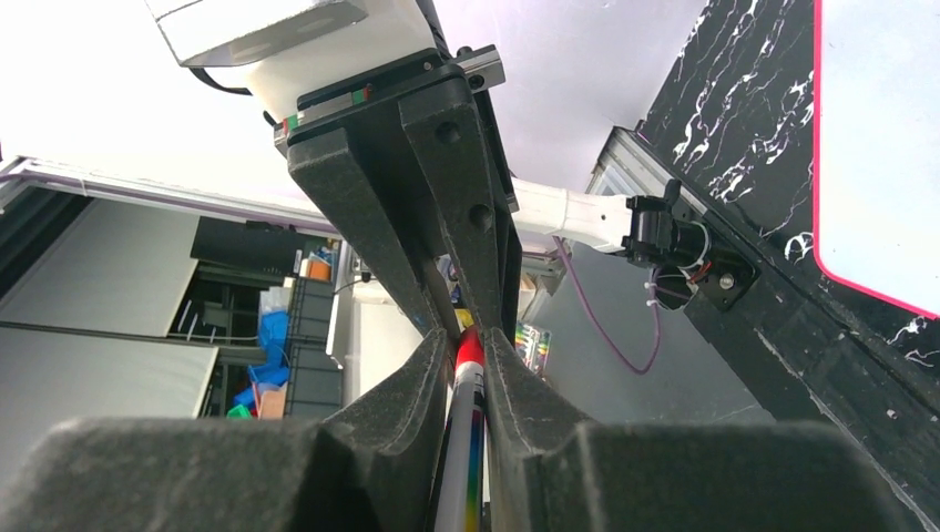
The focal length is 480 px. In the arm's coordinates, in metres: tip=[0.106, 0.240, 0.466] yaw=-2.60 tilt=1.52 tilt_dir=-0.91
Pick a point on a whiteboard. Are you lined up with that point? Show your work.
Whiteboard: at (876, 227)
Going straight down, the gripper lands: right of the image
Gap right in the image ≈ -0.036 m
Gap up in the image ≈ 0.175 m
Image right, in the arm's axes = (cos(yaw), sin(yaw)) = (cos(-2.60), sin(-2.60)) = (-0.857, -0.516)
Image up, in the arm's axes = (-sin(yaw), cos(yaw)) = (0.516, -0.857)
Move = gap right × image right + gap up × image up = -0.036 × (-0.857, -0.516) + 0.175 × (0.516, -0.857) = (0.121, -0.131) m
New position = tip + move = (0.106, 0.240) + (0.121, -0.131) = (0.227, 0.109) m
Length of the move = √(0.121² + (-0.131)²) = 0.178 m
Lined up (within 0.02 m)? 0.178 ≥ 0.02, so no
